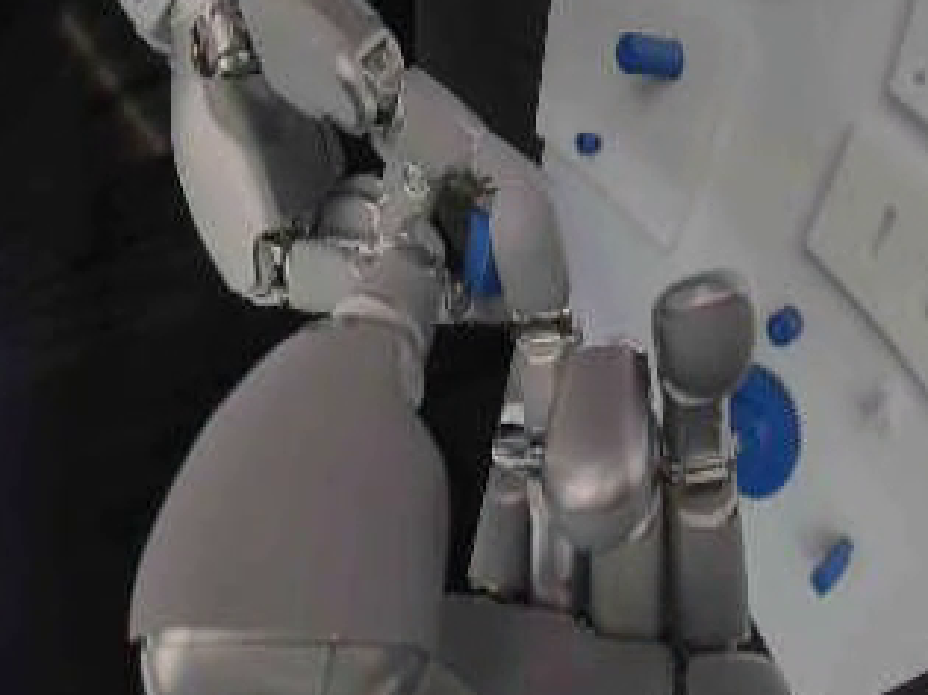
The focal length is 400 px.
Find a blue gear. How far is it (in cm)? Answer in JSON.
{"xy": [758, 434], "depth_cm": 16.8}
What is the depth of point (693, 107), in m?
0.16
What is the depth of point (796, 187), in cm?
13.3
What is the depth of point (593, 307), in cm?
31.1
